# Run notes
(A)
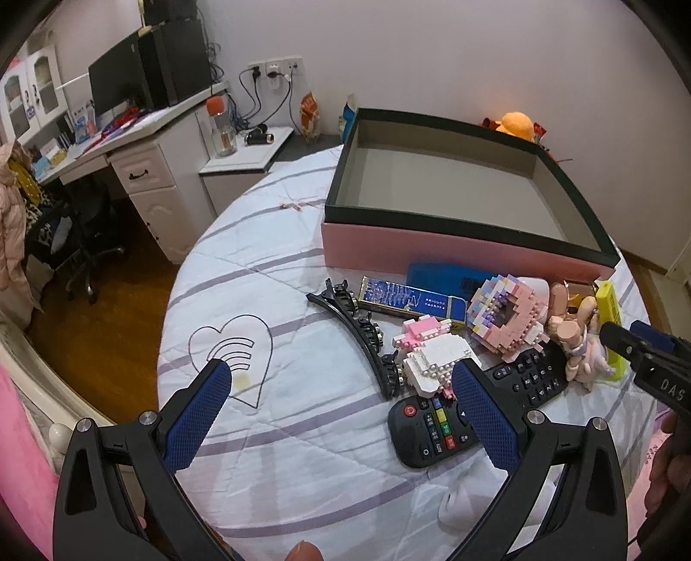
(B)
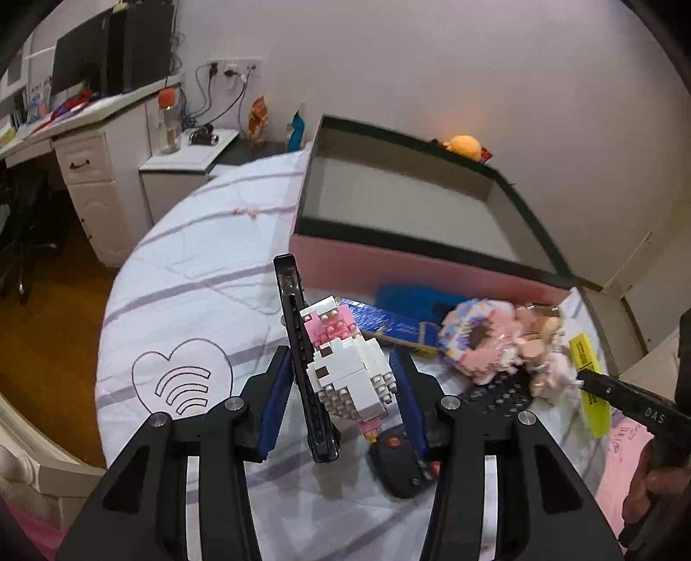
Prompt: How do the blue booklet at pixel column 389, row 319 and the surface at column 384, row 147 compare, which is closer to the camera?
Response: the blue booklet at pixel column 389, row 319

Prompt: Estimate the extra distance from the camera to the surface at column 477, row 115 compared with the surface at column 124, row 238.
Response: about 4.7 inches

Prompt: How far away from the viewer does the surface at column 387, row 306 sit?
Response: about 7.2 inches

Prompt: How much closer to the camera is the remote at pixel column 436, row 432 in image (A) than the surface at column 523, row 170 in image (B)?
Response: 37.8 inches

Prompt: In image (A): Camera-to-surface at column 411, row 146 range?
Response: about 12.9 inches

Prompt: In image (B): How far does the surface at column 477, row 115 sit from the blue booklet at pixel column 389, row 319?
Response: about 48.5 inches

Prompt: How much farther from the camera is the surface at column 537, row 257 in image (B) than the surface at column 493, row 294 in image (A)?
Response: 3.8 inches

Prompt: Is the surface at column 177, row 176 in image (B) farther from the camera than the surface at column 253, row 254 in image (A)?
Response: yes

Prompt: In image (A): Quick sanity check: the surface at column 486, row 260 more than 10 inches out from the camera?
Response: no

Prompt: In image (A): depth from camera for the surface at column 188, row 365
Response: about 6.4 inches

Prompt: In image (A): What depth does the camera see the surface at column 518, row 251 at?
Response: about 6.5 inches

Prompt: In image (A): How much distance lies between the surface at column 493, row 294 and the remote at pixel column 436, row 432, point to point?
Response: about 3.8 inches

